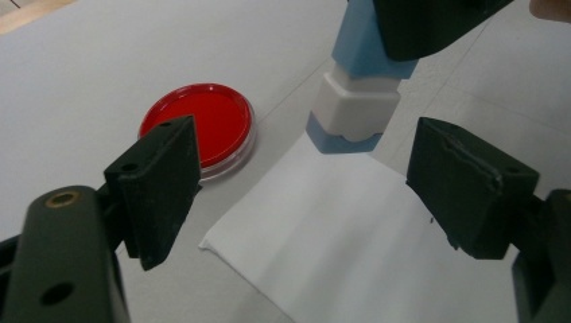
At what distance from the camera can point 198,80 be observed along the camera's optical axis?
24.3 cm

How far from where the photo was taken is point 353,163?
0.623 feet

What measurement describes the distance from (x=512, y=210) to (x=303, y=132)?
0.145 metres

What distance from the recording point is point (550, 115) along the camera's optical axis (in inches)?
8.12

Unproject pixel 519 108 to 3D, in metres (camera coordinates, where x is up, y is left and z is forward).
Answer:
(0.038, -0.172, 0.211)

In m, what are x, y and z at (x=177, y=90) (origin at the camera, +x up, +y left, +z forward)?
(0.051, 0.078, 0.212)

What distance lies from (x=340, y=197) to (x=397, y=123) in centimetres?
7.5

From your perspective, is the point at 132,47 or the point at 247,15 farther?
the point at 247,15

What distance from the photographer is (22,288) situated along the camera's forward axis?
4.5 cm

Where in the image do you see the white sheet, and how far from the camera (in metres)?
(364, 228), 0.165 metres

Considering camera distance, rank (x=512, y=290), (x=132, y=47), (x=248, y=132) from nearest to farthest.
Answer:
(x=512, y=290) → (x=248, y=132) → (x=132, y=47)

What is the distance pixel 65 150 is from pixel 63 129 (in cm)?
2.2

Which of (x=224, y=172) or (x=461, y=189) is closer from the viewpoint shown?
(x=461, y=189)

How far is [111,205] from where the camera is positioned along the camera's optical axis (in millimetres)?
70

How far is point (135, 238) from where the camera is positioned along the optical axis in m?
0.072

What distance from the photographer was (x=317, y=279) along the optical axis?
15.0cm

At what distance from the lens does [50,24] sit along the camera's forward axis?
304 mm

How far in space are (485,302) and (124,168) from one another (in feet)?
0.551
